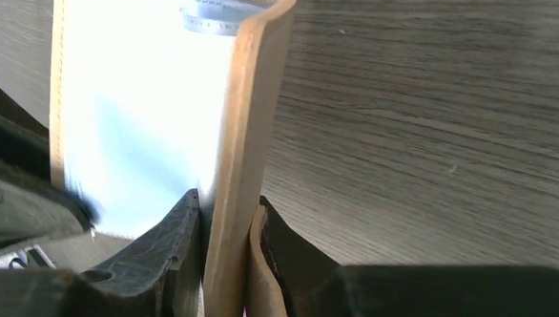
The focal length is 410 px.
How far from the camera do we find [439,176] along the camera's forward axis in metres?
0.152

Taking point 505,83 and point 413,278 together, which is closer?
point 413,278

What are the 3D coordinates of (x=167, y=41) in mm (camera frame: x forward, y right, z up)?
(129, -36, 38)

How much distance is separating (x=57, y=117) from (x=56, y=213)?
37mm

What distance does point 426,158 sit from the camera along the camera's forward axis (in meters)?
0.153

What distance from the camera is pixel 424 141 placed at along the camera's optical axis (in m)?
0.153

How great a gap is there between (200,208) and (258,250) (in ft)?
0.130

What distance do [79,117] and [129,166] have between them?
25mm

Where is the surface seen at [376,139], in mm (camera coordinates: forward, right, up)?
(165, 37, 7)

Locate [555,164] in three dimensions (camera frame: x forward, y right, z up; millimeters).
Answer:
(129, 80, -2)

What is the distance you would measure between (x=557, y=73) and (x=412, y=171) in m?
0.053

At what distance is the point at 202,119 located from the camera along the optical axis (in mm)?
137

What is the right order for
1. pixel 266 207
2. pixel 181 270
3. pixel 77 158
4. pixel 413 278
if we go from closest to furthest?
pixel 413 278, pixel 181 270, pixel 266 207, pixel 77 158

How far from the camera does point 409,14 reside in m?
0.148

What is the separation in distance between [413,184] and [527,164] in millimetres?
37

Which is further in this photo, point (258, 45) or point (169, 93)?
point (169, 93)

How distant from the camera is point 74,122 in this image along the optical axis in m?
0.143

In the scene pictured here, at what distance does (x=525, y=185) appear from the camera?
0.442ft

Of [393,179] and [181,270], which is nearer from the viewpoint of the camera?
[181,270]

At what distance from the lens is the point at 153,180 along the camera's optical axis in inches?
5.84

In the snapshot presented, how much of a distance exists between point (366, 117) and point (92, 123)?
10.4 cm

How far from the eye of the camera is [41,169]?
0.536ft

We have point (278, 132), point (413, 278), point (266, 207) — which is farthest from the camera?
point (278, 132)
